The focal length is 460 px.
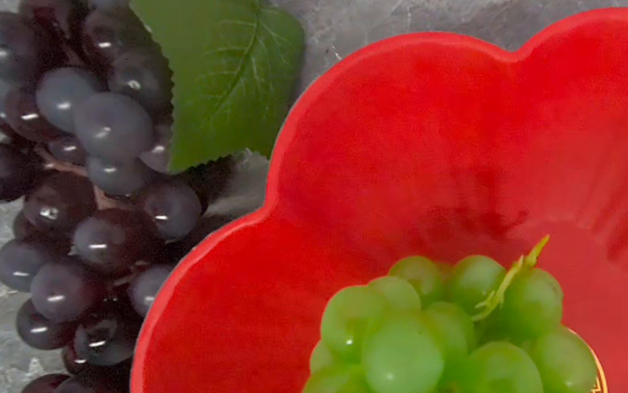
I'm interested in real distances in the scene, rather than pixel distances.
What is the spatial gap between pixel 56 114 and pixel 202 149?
3.9 centimetres

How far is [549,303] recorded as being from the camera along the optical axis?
102 mm

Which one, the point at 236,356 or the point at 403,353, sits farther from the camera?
the point at 236,356

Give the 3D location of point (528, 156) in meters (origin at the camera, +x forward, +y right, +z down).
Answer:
(0.157, 0.078, -0.014)

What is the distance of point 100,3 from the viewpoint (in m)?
0.180

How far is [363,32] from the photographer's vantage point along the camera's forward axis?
19.9 centimetres

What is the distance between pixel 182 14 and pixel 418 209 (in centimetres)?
9.5

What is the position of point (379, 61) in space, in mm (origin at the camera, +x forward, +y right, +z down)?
(145, 21, -39)

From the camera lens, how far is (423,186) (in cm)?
16.6

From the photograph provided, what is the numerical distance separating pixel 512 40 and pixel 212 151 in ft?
0.412

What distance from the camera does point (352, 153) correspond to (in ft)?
0.511

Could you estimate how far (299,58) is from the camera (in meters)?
0.199

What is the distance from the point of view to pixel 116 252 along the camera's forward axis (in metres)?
0.164

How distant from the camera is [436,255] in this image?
0.578ft

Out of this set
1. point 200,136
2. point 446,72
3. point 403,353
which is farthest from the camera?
point 200,136

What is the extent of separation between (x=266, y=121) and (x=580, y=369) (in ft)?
0.431

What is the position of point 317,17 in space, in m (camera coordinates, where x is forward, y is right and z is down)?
(0.204, 0.004, -0.069)

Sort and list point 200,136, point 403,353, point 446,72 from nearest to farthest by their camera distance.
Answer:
point 403,353 → point 446,72 → point 200,136

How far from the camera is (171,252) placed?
177 mm

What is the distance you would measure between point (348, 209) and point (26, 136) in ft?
0.342

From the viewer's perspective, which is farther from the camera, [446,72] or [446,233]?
[446,233]

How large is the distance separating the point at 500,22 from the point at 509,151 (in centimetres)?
6.2

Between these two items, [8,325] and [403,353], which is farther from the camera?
[8,325]
